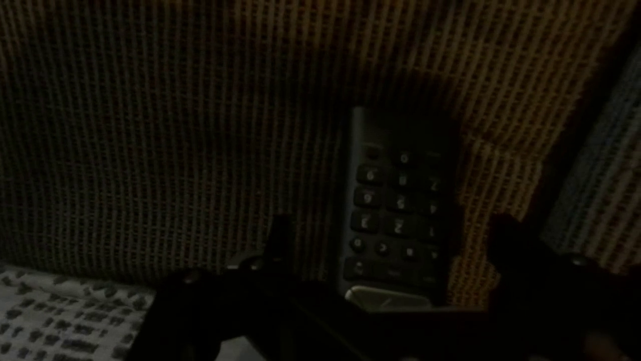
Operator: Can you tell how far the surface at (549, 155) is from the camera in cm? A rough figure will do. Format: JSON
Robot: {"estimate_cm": 17}
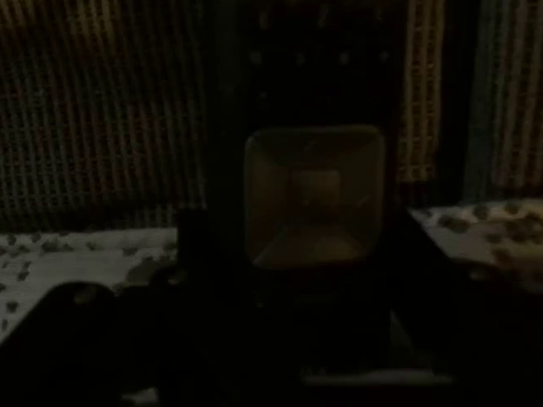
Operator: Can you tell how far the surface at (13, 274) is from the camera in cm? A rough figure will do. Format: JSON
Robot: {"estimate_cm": 21}
